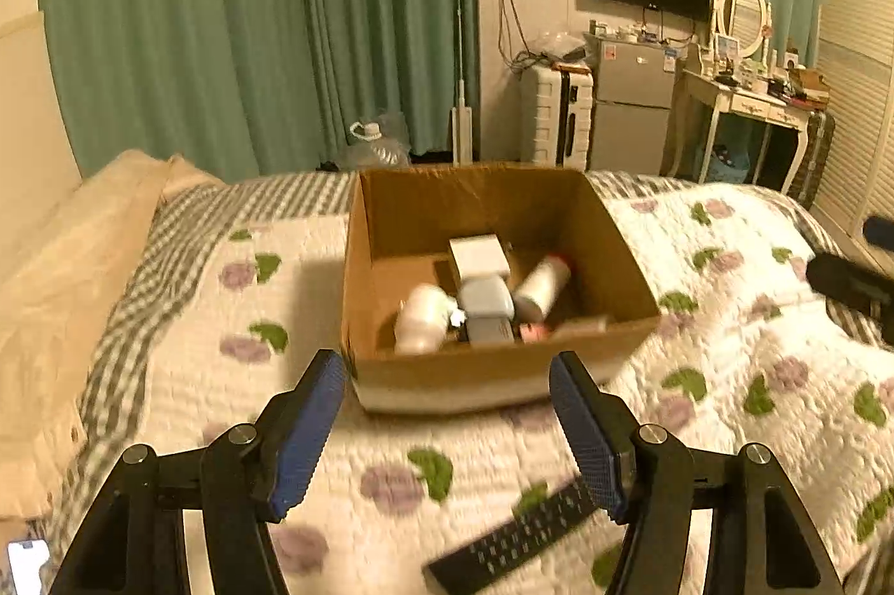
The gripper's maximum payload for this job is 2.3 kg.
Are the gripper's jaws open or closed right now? Open
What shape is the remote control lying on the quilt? A long, thin rectangle
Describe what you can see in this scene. An open cardboard box holding several small containers sits on a quilt with a floral pattern, and a black remote control lies in front of it. Behind the bed are green curtains, a white suitcase, a small grey fridge and a white dressing table with a mirror. Gripper fingers with blue pads reach in from the bottom of the view.
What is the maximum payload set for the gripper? 2.3 kg
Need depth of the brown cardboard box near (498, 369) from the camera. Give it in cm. 24.1 centimetres
